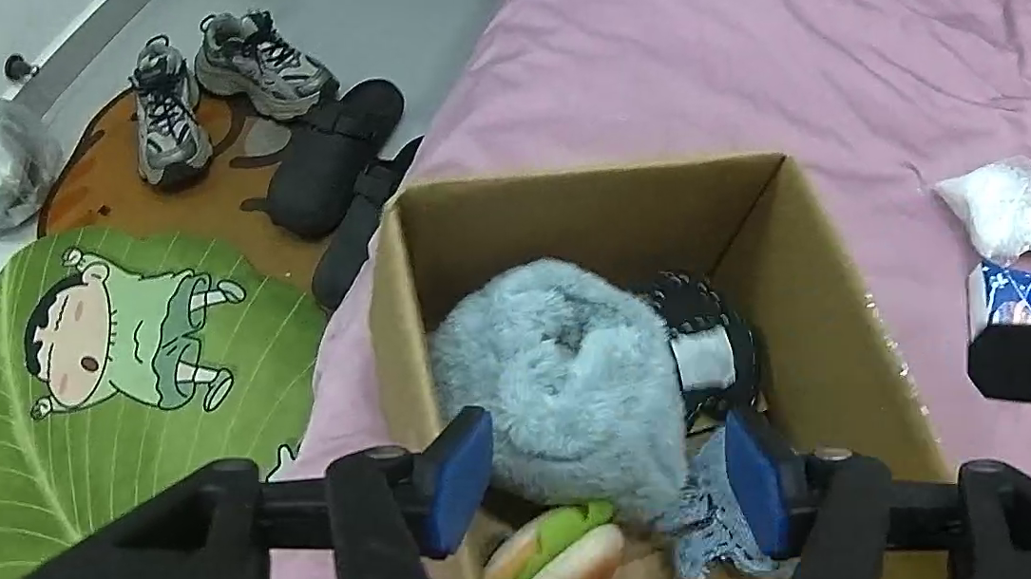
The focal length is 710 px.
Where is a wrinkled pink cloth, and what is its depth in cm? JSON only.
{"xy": [653, 29], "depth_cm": 45.3}
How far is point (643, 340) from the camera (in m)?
0.243
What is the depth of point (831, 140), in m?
0.423
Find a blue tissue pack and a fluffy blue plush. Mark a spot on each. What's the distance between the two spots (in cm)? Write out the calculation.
Blue tissue pack: pixel (1001, 294), depth ~ 34.5 cm
Fluffy blue plush: pixel (568, 364), depth ~ 23.2 cm
Gap across the image ~ 22.7 cm
Depth gap = 34.5 - 23.2 = 11.3 cm
Straight-line distance = sqrt(gap across the image**2 + depth gap**2) = sqrt(22.7**2 + 11.3**2) = 25.4 cm
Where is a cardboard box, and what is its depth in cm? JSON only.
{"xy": [748, 222], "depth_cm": 30.0}
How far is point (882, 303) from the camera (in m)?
0.355
